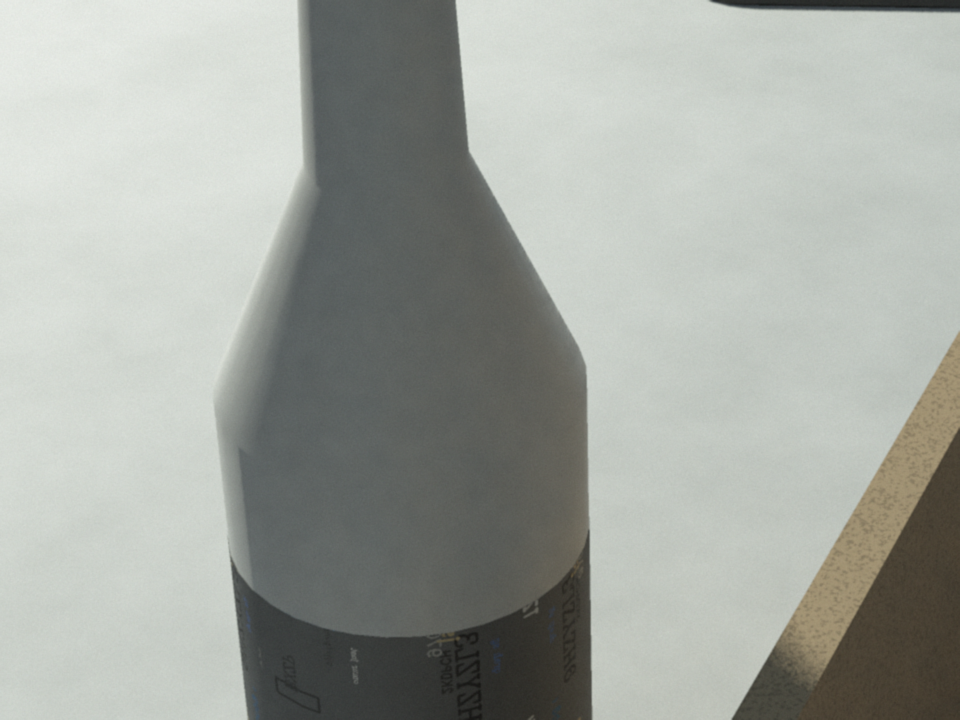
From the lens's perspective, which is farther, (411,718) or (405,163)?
(411,718)

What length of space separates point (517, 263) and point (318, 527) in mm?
64

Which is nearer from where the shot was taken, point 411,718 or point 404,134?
point 404,134

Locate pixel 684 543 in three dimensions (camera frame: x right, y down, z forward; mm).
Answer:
(62, 55, 783)

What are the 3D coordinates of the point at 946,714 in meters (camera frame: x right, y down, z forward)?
(0.105, 0.080, 0.589)

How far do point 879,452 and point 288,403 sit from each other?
358 mm

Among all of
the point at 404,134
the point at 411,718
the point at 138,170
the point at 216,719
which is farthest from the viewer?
the point at 138,170

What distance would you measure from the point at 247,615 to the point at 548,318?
9.0 cm

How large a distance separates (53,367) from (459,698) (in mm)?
382

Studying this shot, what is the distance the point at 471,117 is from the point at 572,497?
19.91 inches

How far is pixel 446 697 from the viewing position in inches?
20.68

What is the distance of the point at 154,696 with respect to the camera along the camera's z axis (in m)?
0.733

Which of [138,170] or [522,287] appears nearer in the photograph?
[522,287]

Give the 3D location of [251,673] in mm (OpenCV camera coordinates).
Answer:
(-48, 66, 548)

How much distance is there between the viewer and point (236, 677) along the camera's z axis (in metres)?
0.738

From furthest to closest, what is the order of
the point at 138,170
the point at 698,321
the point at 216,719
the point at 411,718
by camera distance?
the point at 138,170
the point at 698,321
the point at 216,719
the point at 411,718

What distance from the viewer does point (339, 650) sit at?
0.521 meters

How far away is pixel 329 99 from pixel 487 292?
49mm

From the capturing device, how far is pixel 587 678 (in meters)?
0.559

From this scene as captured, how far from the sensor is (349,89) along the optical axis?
0.475m

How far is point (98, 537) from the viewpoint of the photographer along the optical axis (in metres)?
0.796

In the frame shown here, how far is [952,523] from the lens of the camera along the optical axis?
0.549 m

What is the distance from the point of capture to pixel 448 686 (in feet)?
1.719
